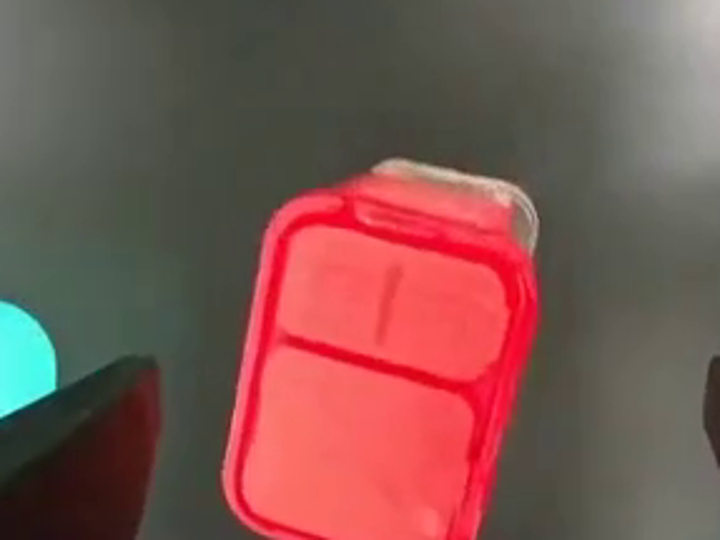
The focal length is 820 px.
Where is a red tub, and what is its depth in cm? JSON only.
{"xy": [382, 383], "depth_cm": 13.7}
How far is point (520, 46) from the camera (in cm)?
20.4
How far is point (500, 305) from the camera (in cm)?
13.2
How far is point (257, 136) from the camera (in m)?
0.22
